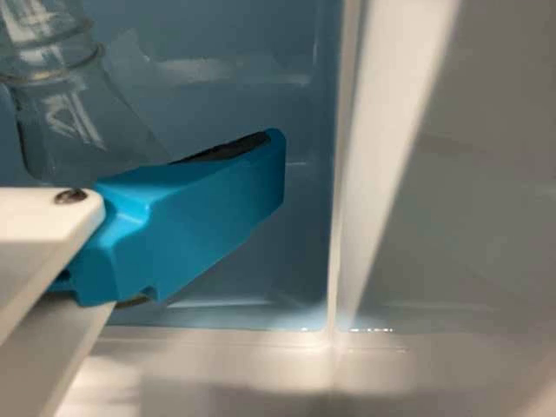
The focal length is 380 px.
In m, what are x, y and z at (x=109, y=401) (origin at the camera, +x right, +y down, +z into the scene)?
(-0.068, 0.080, 0.159)

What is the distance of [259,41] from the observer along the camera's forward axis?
0.676 ft

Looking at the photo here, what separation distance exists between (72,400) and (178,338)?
0.156 ft

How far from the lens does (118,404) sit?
0.517 feet

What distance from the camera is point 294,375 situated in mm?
166

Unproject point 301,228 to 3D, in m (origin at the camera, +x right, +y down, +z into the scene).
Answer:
(0.017, 0.012, 0.232)

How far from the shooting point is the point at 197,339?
6.97 inches

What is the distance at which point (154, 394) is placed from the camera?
0.160 metres

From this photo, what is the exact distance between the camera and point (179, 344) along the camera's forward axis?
17.5 cm

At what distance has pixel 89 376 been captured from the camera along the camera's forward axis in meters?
0.167

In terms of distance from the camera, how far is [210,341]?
17.6cm

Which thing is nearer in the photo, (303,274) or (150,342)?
(150,342)

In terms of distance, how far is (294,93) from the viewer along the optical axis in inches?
8.76

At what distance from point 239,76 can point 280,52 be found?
0.027m

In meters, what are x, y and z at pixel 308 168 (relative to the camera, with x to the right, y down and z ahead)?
(0.023, -0.027, 0.254)

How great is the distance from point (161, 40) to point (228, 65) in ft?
0.127

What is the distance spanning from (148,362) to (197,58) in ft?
0.529

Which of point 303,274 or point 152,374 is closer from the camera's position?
point 152,374

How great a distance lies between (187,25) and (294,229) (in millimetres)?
129

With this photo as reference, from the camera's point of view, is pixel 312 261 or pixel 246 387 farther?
pixel 312 261

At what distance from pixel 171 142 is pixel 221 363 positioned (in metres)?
0.146
